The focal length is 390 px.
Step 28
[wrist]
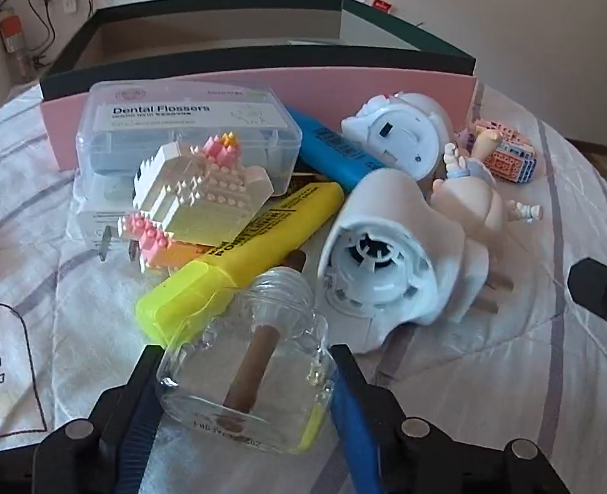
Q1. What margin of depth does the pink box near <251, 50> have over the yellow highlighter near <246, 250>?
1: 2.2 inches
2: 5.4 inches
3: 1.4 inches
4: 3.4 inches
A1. 1: 2.2 inches

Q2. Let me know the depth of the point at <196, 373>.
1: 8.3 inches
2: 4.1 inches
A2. 2: 4.1 inches

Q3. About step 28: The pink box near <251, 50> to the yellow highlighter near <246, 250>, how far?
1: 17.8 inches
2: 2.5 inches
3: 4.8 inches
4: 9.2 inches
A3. 3: 4.8 inches

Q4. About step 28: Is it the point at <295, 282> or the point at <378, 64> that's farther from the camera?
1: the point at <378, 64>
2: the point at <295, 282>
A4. 1: the point at <378, 64>

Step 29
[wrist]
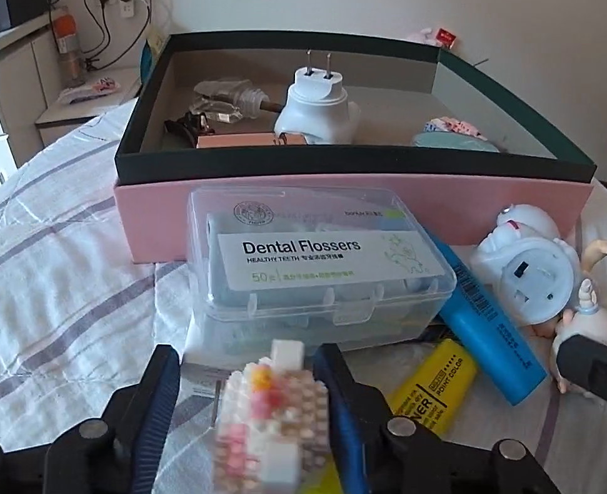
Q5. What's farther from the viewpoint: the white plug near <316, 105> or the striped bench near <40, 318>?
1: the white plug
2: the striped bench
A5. 1: the white plug

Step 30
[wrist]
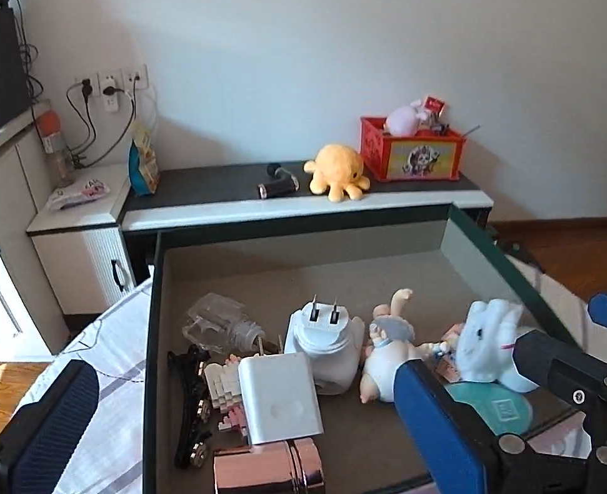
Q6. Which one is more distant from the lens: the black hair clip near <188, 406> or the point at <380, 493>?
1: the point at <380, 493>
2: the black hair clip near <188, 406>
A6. 2: the black hair clip near <188, 406>

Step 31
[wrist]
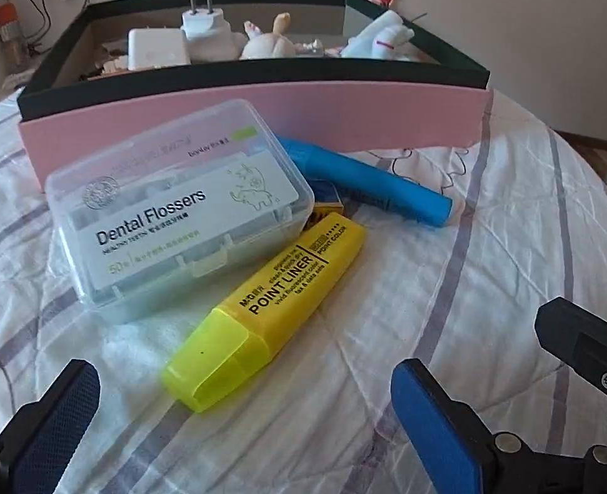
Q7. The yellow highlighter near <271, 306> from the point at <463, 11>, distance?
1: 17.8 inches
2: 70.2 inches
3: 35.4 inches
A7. 2: 70.2 inches

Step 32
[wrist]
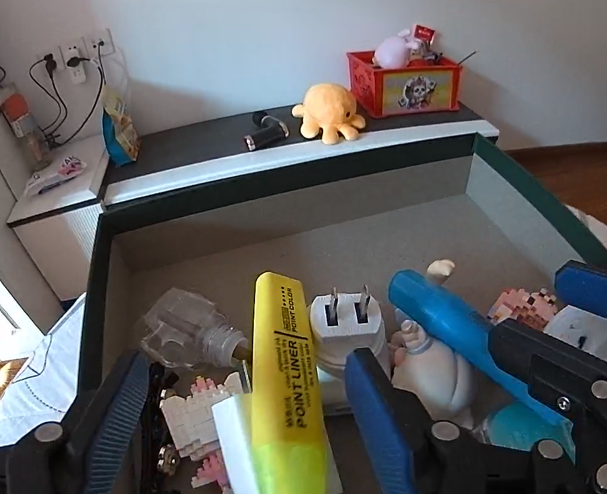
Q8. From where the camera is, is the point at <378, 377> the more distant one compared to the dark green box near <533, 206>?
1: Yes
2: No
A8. 2: No

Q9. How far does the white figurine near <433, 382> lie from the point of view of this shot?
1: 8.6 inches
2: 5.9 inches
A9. 2: 5.9 inches

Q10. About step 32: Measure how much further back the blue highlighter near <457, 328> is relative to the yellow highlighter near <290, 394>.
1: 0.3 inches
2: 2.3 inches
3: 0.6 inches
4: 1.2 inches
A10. 4: 1.2 inches

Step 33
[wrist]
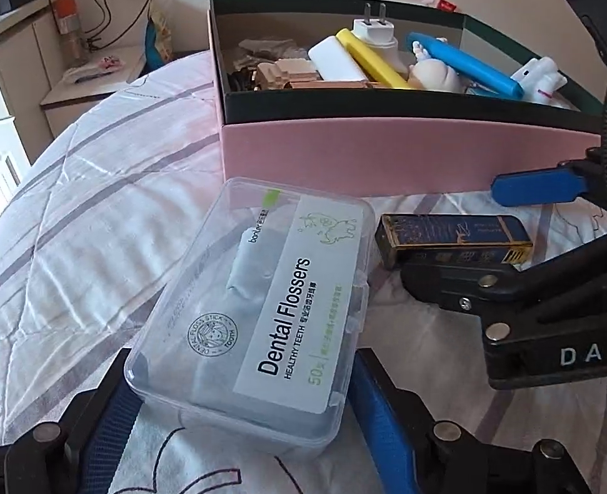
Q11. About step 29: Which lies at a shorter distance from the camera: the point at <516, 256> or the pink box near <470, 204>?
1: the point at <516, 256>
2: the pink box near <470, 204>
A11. 1: the point at <516, 256>

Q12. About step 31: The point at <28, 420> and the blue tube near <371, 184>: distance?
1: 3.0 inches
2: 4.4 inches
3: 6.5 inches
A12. 3: 6.5 inches

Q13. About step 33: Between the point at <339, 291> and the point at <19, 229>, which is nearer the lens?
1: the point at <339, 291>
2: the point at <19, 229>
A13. 1: the point at <339, 291>

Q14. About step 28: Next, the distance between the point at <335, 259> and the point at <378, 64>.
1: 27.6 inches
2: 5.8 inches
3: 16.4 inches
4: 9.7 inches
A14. 2: 5.8 inches

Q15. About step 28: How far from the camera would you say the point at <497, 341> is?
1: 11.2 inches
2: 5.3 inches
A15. 2: 5.3 inches

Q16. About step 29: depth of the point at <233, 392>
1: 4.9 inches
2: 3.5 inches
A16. 2: 3.5 inches

